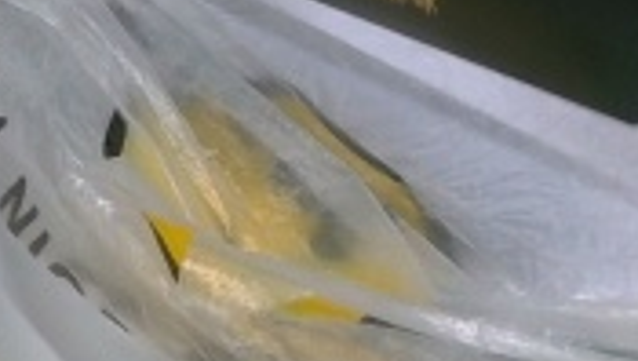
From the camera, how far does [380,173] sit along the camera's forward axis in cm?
21.8

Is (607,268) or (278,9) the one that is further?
(278,9)

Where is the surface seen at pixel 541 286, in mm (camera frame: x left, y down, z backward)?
(-53, 25, -193)

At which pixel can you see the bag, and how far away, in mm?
[63,144], 216 mm

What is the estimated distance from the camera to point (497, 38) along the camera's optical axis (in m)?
0.168

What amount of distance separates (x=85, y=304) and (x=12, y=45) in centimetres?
10.0

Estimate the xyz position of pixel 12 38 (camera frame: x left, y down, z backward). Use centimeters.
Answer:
(10.0, -4.7, -25.3)

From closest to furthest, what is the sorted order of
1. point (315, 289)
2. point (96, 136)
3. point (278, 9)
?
1. point (315, 289)
2. point (96, 136)
3. point (278, 9)

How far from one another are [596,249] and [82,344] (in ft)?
0.417

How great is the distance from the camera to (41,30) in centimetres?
25.5

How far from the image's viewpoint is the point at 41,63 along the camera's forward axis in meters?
0.243

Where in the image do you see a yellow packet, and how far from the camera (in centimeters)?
(282, 198), 20.5 centimeters

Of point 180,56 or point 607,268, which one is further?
point 180,56

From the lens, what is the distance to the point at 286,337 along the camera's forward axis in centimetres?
17.2

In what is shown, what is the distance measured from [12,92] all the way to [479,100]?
0.141 meters

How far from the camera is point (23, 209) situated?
20.8 centimetres

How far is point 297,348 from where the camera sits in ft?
0.561

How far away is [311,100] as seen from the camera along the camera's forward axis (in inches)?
9.54

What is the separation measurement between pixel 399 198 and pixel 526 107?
0.055m
